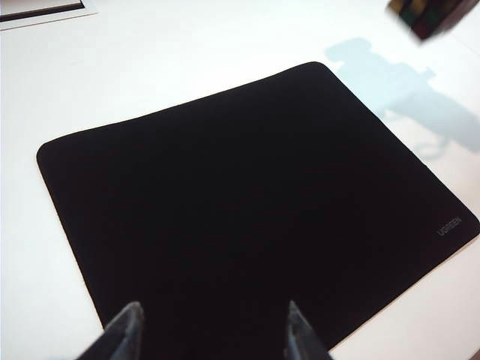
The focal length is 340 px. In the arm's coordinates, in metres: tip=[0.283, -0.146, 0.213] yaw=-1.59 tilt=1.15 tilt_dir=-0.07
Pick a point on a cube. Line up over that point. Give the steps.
Cube: pixel (424, 15)
Where the gripper would land: below the picture
Error right in the picture ~ 0.190 m
Error up in the picture ~ 0.316 m
Picture right, in the arm's axes = (cos(yaw), sin(yaw)) = (cos(-1.59), sin(-1.59)) = (-0.019, -1.000)
Picture up, in the arm's axes = (-sin(yaw), cos(yaw)) = (1.000, -0.019)
Move = error right * picture right + error up * picture up = 0.190 * (-0.019, -1.000) + 0.316 * (1.000, -0.019) = (0.312, -0.196) m
Target = tip + move = (0.283, -0.146) + (0.312, -0.196) = (0.595, -0.342) m
Distance to move = sqrt(0.312**2 + (-0.196)**2) = 0.368 m
Lined up to begin with (within 0.02 m)? 0.368 >= 0.02, so no
